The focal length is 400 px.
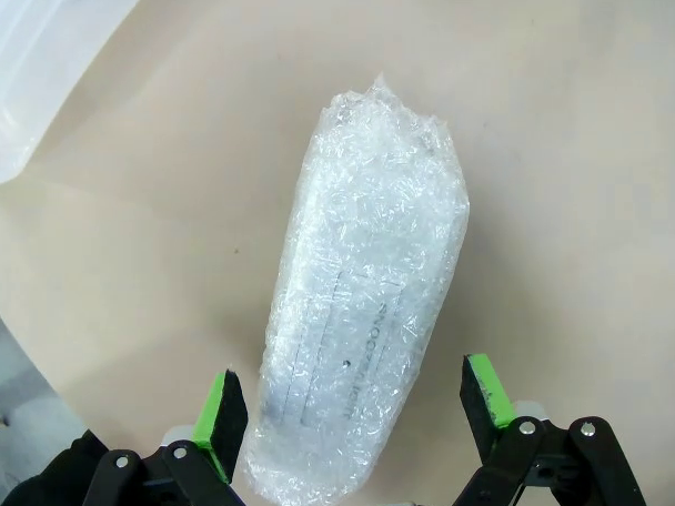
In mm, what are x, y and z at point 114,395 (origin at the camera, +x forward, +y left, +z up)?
(254, 165, -106)

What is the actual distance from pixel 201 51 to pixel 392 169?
0.455ft

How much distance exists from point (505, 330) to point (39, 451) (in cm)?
251.6

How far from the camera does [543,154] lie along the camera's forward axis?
0.180 metres

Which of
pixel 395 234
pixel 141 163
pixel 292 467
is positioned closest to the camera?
pixel 395 234

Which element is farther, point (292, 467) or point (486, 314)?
point (486, 314)

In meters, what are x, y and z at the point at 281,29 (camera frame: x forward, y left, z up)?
(0.179, 0.028, 0.113)

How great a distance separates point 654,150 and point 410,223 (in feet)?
0.556

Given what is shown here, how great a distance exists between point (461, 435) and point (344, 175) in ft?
0.621

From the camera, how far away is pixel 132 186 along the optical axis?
21.0 cm

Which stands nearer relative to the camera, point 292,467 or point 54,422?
point 292,467

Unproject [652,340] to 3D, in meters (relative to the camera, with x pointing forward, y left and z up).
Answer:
(0.195, -0.200, -0.054)

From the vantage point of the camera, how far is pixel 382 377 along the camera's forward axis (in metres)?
0.134

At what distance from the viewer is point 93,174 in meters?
0.211

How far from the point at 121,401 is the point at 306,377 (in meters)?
0.201

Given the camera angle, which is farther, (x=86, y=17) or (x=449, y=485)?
(x=449, y=485)

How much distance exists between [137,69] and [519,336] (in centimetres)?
26.2

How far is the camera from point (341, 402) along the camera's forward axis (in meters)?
0.137

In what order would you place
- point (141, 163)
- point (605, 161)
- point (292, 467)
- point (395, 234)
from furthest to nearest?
1. point (141, 163)
2. point (605, 161)
3. point (292, 467)
4. point (395, 234)

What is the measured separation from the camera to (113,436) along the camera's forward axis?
0.267 meters

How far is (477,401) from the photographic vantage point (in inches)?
4.55

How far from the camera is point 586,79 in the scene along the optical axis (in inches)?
6.53

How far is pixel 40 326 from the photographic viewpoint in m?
0.249
